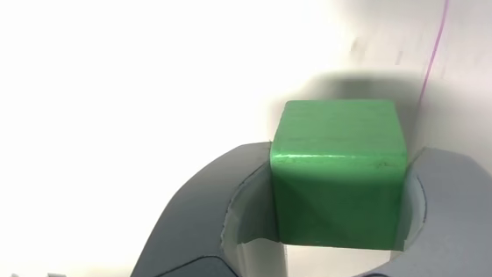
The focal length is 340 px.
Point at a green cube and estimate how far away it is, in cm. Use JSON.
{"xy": [339, 173], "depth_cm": 9.9}
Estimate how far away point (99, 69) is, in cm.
19.5
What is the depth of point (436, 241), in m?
0.068
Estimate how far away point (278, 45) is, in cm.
17.0
